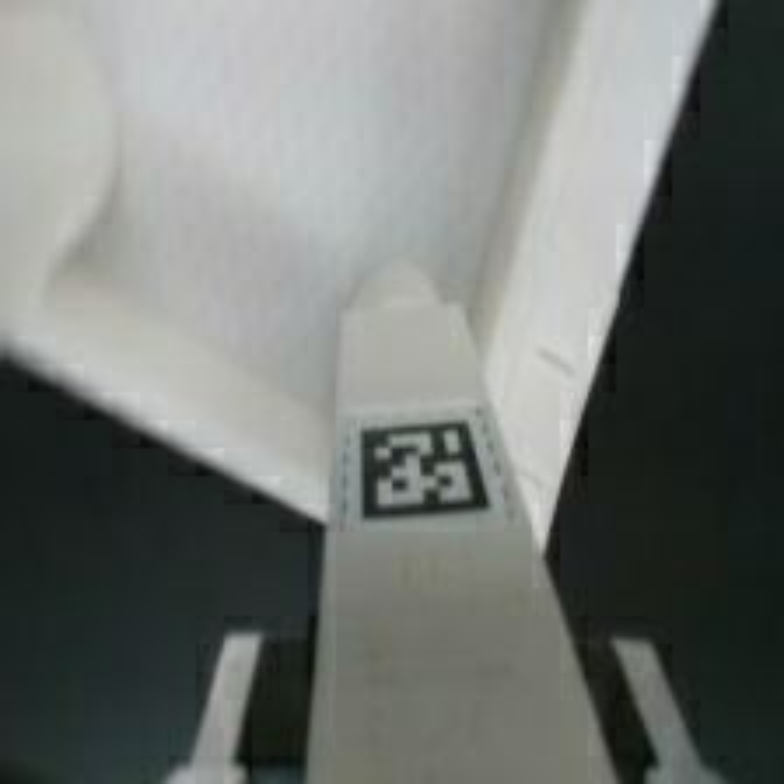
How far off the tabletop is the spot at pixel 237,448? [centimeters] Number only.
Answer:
2.9
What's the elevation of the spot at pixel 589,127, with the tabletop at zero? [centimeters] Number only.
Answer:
2.7
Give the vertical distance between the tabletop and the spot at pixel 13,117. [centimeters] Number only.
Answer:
4.9
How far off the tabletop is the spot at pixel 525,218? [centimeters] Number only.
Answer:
2.6
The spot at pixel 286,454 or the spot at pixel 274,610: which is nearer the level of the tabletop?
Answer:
spot at pixel 274,610
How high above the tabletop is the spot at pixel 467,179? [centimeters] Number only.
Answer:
0.0
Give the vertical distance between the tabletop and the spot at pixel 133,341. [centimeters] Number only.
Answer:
1.8
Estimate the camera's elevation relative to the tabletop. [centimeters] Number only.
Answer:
16.4
